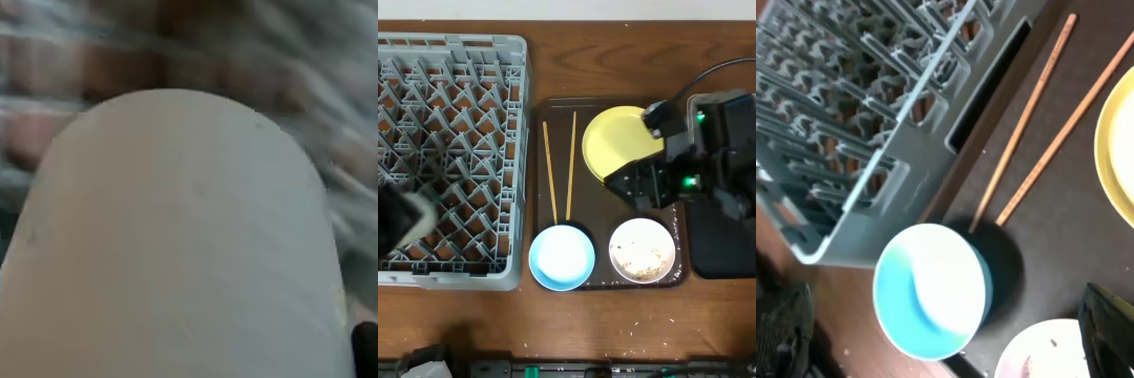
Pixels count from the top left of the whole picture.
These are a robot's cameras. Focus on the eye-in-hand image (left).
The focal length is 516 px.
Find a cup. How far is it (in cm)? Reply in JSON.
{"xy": [169, 278], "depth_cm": 7.5}
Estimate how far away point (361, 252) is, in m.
0.303
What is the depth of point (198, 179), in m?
0.089
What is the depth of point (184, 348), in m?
0.068
